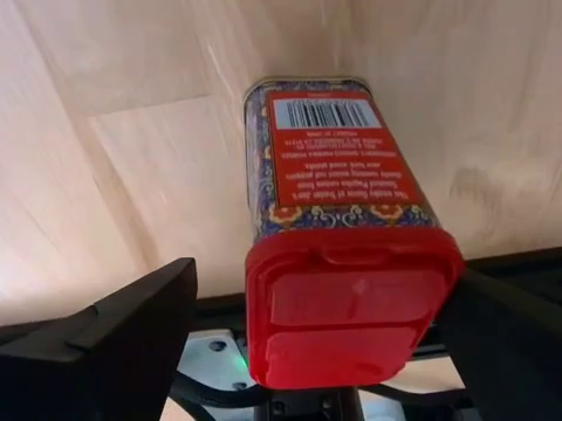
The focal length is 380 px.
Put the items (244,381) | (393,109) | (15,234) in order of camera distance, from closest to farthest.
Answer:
(393,109), (15,234), (244,381)

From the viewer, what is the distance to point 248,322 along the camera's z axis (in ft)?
0.29

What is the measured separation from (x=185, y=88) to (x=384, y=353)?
0.339 ft

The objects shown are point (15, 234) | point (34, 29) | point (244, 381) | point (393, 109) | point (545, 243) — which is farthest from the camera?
point (244, 381)

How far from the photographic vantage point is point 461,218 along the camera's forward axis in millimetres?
182

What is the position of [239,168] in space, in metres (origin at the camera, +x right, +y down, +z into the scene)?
(-0.017, -0.017, 0.152)

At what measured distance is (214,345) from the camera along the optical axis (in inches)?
7.93

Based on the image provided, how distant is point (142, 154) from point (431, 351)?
202mm

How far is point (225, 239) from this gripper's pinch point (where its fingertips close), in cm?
7.7

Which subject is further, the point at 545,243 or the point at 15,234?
the point at 545,243

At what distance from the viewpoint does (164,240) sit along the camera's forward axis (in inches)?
6.91

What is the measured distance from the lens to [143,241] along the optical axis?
175mm

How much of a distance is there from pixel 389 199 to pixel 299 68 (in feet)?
0.21

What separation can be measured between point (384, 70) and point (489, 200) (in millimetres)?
87

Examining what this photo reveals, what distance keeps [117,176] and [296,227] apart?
99 millimetres

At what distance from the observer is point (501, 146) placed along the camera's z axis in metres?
0.16

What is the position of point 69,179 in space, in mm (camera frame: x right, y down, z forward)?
(-84, -12, 149)

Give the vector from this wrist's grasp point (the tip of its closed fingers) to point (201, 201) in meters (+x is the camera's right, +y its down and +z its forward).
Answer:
(-0.042, -0.024, 0.052)

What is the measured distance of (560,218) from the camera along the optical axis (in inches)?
7.40

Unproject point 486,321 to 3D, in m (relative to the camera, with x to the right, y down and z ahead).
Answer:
(0.044, 0.024, 0.081)

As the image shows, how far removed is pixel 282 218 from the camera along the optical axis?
81mm

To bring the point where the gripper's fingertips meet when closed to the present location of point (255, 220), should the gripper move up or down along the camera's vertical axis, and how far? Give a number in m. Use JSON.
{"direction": "up", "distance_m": 0.018}

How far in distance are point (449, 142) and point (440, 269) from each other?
0.09 metres

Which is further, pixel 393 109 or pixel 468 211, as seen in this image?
pixel 468 211

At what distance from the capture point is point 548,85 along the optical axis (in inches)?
5.49

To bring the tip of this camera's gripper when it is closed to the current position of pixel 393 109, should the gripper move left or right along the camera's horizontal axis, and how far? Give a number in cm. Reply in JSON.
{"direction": "right", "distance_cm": 3.3}

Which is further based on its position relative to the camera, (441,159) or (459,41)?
(441,159)
